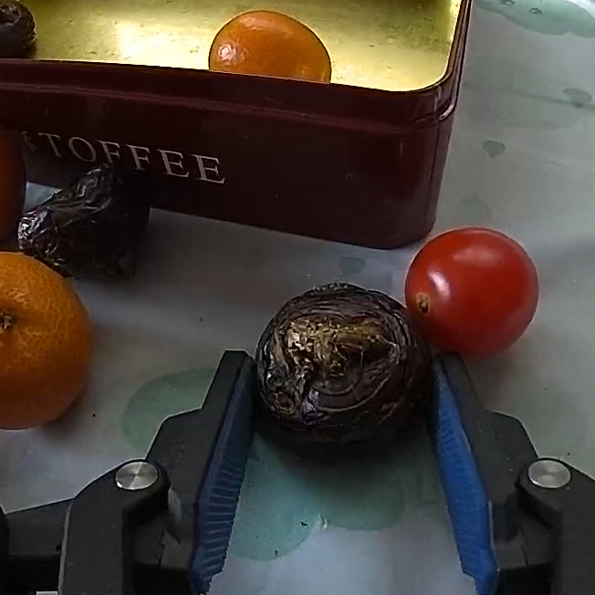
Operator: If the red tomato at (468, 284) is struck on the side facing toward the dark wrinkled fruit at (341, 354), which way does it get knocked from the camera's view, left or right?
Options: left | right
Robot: right
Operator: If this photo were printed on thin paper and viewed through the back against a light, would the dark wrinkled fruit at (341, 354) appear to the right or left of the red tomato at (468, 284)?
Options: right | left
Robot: right
